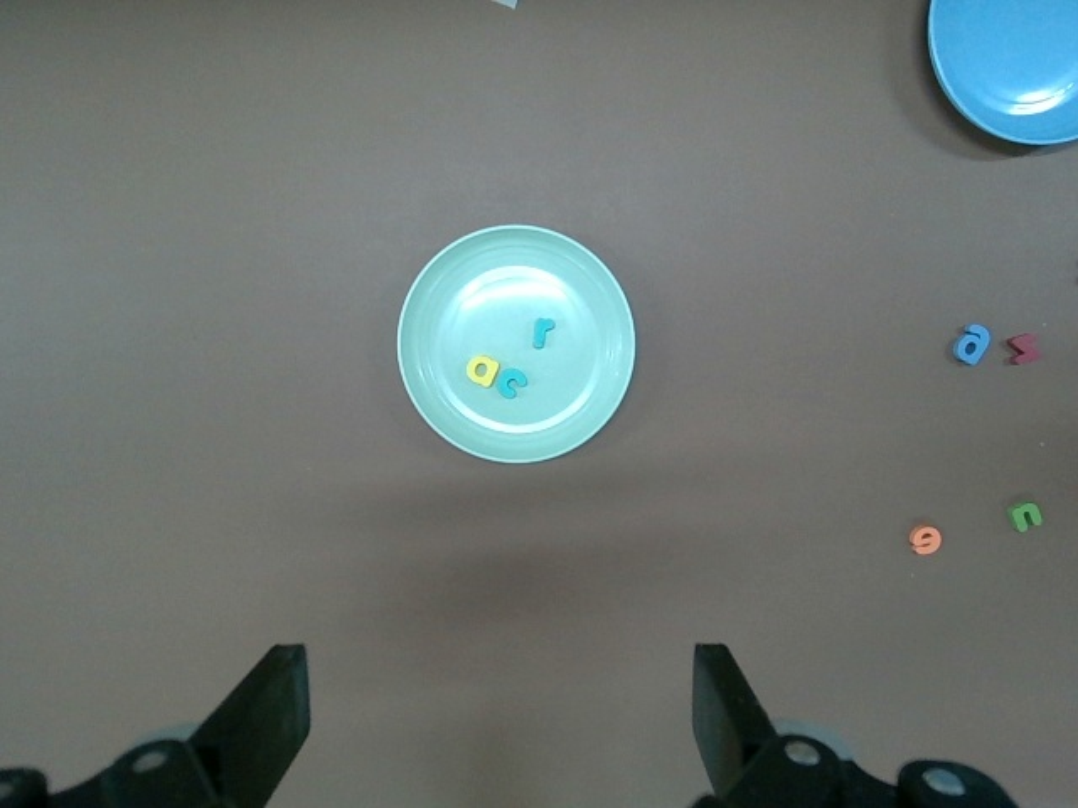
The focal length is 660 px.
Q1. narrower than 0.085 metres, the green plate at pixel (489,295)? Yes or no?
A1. No

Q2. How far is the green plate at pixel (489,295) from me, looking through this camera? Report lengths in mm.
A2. 556

